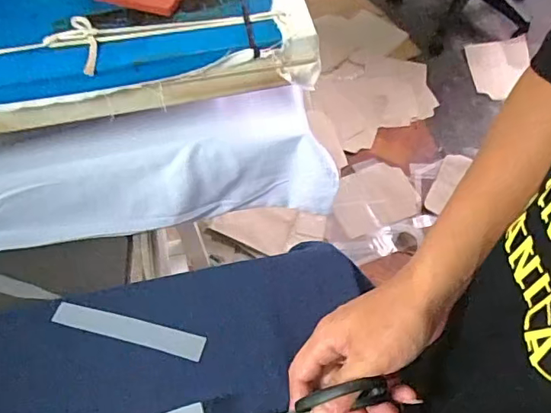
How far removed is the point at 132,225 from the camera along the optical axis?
59.3cm

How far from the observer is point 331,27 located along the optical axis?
74.30 inches

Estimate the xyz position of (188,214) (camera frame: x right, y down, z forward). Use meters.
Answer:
(-0.099, 0.011, 0.605)

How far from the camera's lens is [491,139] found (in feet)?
1.223

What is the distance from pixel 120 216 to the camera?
58.9 centimetres

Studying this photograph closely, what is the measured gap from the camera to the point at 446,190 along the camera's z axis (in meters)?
1.475

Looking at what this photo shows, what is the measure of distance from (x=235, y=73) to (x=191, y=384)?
0.270 m

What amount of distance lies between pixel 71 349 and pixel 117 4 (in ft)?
0.995

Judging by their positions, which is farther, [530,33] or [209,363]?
[530,33]

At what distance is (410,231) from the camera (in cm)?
145.6

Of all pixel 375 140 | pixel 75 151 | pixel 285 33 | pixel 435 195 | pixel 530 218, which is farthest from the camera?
pixel 375 140

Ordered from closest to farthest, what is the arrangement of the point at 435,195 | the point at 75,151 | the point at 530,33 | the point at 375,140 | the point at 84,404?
the point at 84,404 → the point at 75,151 → the point at 435,195 → the point at 375,140 → the point at 530,33

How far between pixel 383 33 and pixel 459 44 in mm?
284

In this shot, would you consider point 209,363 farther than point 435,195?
No

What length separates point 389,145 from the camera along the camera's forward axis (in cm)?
165.4

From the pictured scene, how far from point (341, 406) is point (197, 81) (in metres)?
0.300

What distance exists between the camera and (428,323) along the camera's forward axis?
13.16 inches

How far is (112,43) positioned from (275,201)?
0.266 meters

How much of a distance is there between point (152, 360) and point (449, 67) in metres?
1.701

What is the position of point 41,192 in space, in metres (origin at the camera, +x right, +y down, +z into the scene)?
(-0.243, -0.012, 0.563)

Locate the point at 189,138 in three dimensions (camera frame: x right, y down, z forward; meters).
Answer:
(-0.088, -0.069, 0.555)

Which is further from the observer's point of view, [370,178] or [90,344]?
[370,178]

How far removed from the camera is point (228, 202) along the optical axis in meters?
0.628
